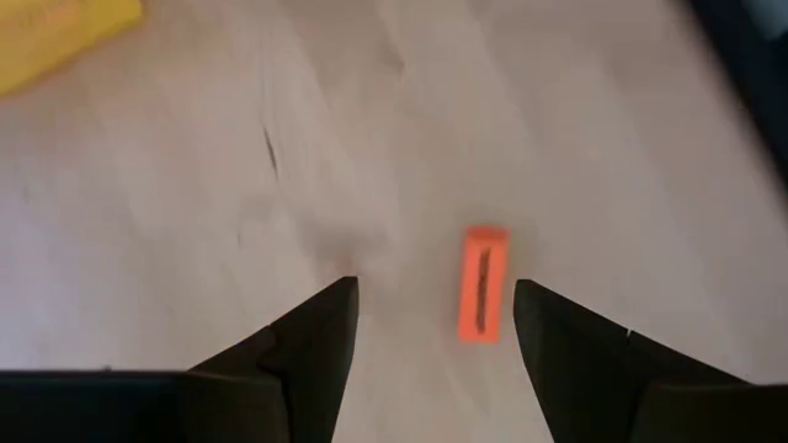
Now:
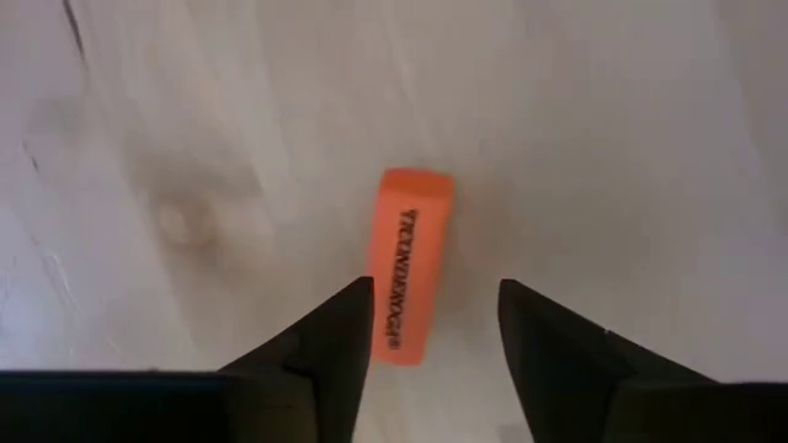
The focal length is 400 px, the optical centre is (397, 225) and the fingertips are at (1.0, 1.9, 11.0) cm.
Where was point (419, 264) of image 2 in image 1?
[493, 280]
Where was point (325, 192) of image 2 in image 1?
[430, 242]
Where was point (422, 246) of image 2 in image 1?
[495, 269]
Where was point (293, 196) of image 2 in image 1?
[410, 246]
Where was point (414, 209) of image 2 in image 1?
[488, 247]
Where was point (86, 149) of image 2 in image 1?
[274, 226]
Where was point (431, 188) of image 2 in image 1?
[497, 236]
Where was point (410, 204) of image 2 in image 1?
[485, 244]
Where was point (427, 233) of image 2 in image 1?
[497, 261]
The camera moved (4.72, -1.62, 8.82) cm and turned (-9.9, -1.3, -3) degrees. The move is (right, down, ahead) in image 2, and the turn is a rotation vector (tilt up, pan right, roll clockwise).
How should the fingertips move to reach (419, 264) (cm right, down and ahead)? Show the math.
Match in image 1: (493, 280)
Lens distortion: small
Without the rotation = (493, 280) rotated by (9.9, 1.3, 3) degrees = (500, 216)
Shift in x = 500 - 419 = 81 px
Pixels from centre = 500 - 397 = 103 px
Depth = (focal length * move right - pixels from centre * move ahead) / shift = (400 * 4.72 - 103 * 8.82) / 81 = (1888 - 908.46) / 81 = 979.54 / 81 = 12.1 cm
Right of the camera = (x - centre x) * depth / focal length = (419 - 397) * 12.1 / 400 = 0.7 cm
Down from the camera = (y - centre y) * depth / focal length = (264 - 225) * 12.1 / 400 = 1.2 cm
From the fingertips = (right, down, depth) - fingertips = (0.7, 1.2, 12.1) - (1.0, 1.9, 11.0) = (-0.3, -0.7, 1.1) cm
Is that point where the fingertips would close? maybe
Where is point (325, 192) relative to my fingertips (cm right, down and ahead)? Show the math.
Match in image 1: (430, 242)
Lens distortion: small
Without the rotation = (430, 242) rotated by (9.9, 1.3, 3) degrees = (440, 175)
Shift in x = 440 - 325 = 115 px
Pixels from centre = 440 - 397 = 43 px
Depth = (focal length * move right - pixels from centre * move ahead) / shift = (400 * 4.72 - 43 * 8.82) / 115 = (1888 - 379.26) / 115 = 1508.74 / 115 = 13.1 cm
Right of the camera = (x - centre x) * depth / focal length = (325 - 397) * 13.1 / 400 = -2.4 cm
Down from the camera = (y - centre y) * depth / focal length = (192 - 225) * 13.1 / 400 = -1.1 cm
From the fingertips = (right, down, depth) - fingertips = (-2.4, -1.1, 13.1) - (1.0, 1.9, 11.0) = (-3.4, -3.0, 2.1) cm
Is that point where the fingertips would close? no
